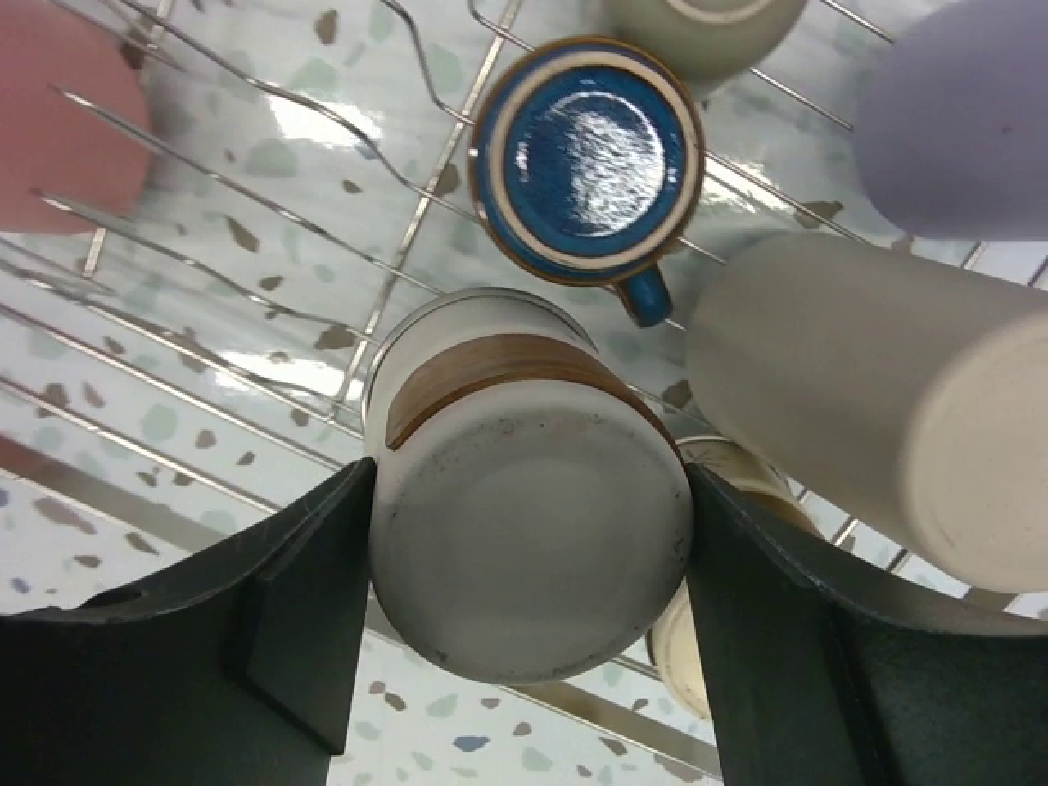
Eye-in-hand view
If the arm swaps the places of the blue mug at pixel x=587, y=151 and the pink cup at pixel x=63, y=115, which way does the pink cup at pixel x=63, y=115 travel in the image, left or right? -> right
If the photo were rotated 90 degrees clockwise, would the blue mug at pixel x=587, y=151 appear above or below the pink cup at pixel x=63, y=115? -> below
